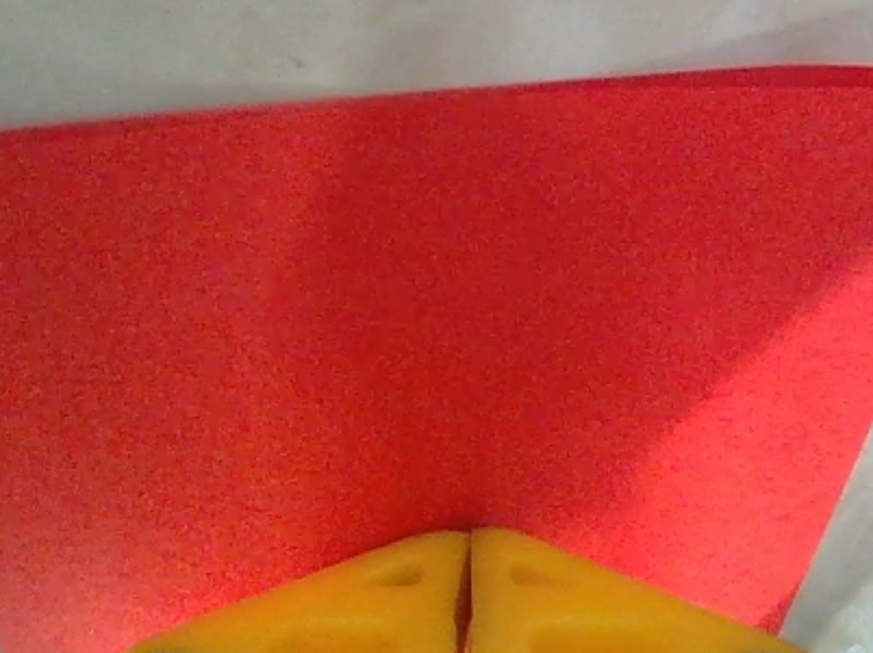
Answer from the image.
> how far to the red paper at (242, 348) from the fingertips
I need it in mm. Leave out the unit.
42
